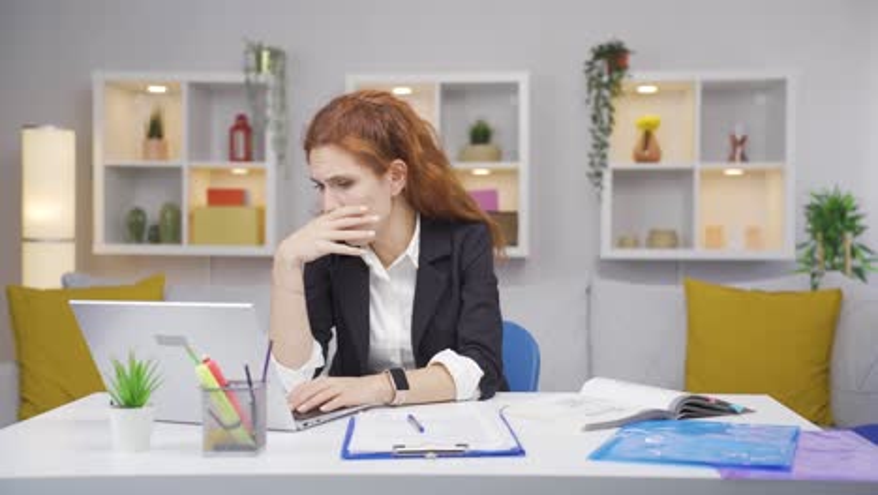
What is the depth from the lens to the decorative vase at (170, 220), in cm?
480.5
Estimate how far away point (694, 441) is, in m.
1.36
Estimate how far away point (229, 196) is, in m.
4.87
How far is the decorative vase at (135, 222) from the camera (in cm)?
485.5
